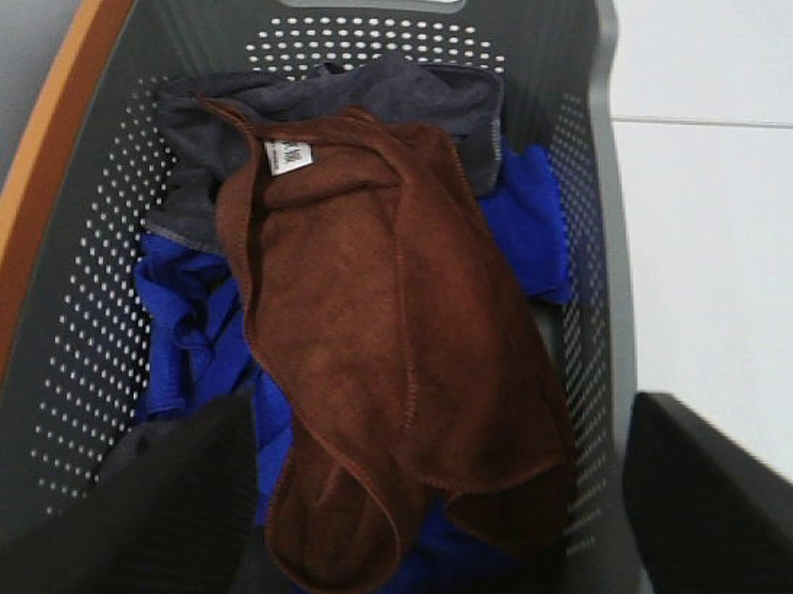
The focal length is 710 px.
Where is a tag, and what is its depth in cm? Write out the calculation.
Position in the image: (288, 157)
Endpoints: (269, 159), (310, 148)
Size in the image = √((310 - 269)² + (159 - 148)²) = 42 px
Physical size ≈ 2.5 cm
Distance = focal length × physical size / size in the image = 710 × 2.5 / 42 = 42.3 cm
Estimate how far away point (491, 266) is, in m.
0.38
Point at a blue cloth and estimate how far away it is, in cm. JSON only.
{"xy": [523, 215], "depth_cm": 44.1}
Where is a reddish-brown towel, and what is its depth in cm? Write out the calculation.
Position in the image: (388, 318)
Endpoints: (254, 353), (528, 310)
Size in the image = √((528 - 254)² + (353 - 310)²) = 277 px
Physical size ≈ 14.6 cm
Distance = focal length × physical size / size in the image = 710 × 14.6 / 277 = 37.4 cm
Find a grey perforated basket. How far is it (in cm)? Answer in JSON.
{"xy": [169, 12], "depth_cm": 42.0}
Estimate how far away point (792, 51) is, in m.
0.60
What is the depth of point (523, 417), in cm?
35.0
